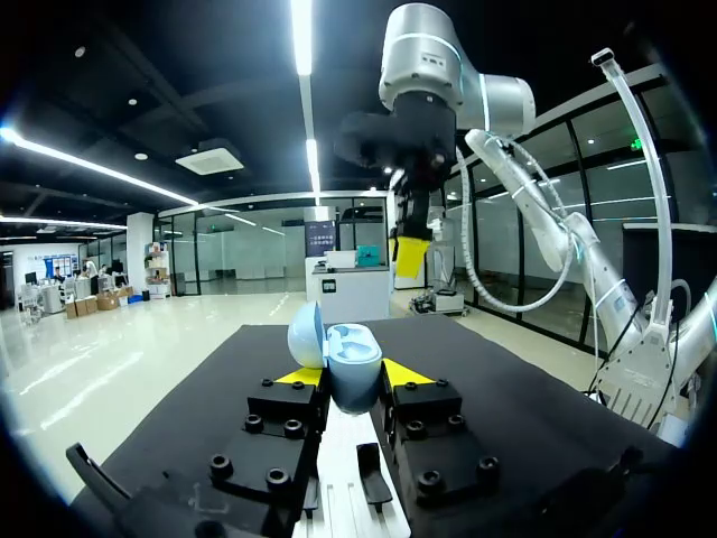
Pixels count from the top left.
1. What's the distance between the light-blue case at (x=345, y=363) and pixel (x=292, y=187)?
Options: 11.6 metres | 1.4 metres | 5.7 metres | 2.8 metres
5.7 metres
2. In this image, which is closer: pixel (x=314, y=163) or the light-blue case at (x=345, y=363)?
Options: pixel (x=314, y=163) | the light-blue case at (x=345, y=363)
the light-blue case at (x=345, y=363)
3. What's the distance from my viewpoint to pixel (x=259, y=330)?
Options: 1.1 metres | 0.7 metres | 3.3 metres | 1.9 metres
0.7 metres
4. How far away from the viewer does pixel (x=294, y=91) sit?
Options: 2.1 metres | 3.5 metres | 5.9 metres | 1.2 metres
2.1 metres
